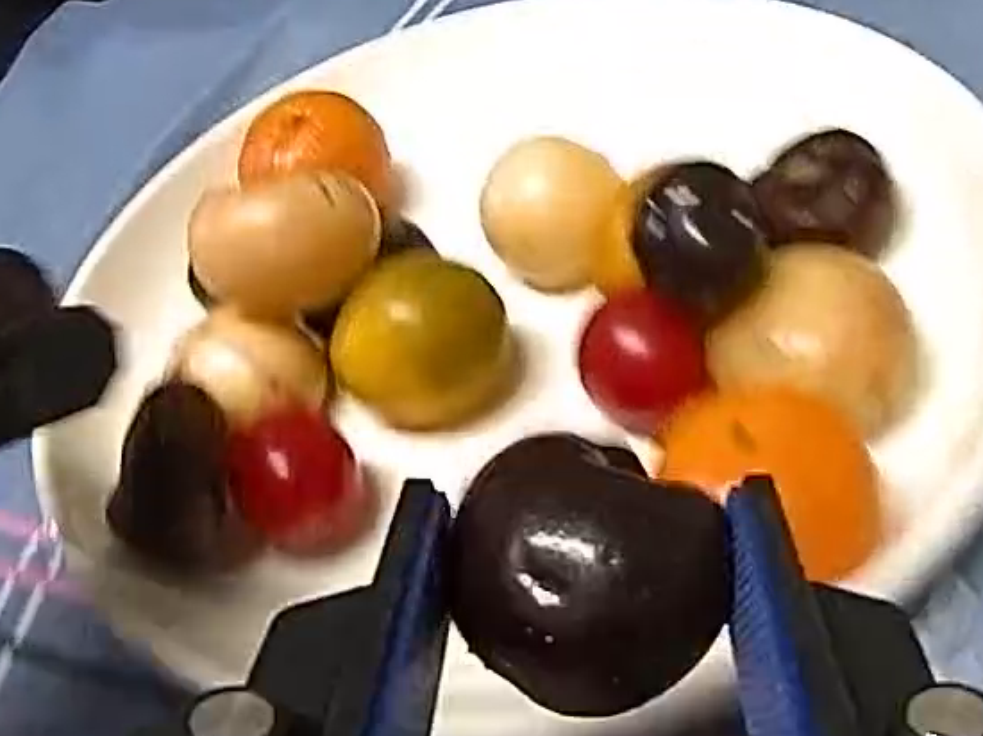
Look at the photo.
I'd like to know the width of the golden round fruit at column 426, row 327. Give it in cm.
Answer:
The breadth of the golden round fruit at column 426, row 327 is about 4.2 centimetres.
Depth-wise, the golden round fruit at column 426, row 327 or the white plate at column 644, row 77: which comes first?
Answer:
Comparing the golden round fruit at column 426, row 327 and the white plate at column 644, row 77, the smaller distance from the camera belongs to the golden round fruit.
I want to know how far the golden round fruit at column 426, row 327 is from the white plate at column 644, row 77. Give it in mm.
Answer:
As the crow flies, the golden round fruit at column 426, row 327 to the white plate at column 644, row 77 is 131 millimetres.
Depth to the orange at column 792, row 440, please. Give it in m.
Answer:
From where the picture was taken, the orange at column 792, row 440 is about 0.198 metres away.
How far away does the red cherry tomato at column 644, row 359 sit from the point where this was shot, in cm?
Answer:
Seen from the camera, the red cherry tomato at column 644, row 359 lies at a depth of 23.8 centimetres.
